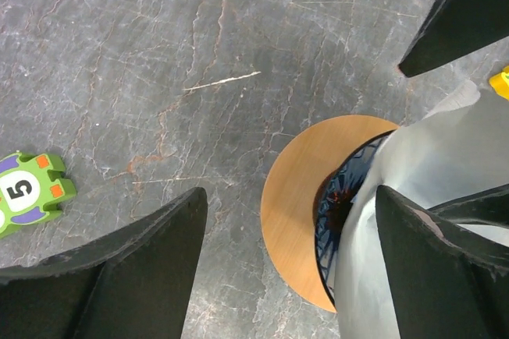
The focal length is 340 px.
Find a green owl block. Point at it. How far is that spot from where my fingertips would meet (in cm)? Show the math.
Where the fingertips would meet: at (289, 195), depth ≈ 14.9 cm
Green owl block: at (9, 199), depth ≈ 24.7 cm
Forward = object depth - fingertip depth = 24.7 - 14.9 = 9.8 cm
Right of the fingertips ≈ -20.8 cm
Down from the fingertips ≈ 1.6 cm
Distance = √(forward² + right² + down²) = √(9.8² + (-20.8)² + 1.6²) = 23.0 cm
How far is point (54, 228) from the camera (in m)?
0.265
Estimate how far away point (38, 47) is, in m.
0.280
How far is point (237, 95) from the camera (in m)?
0.298
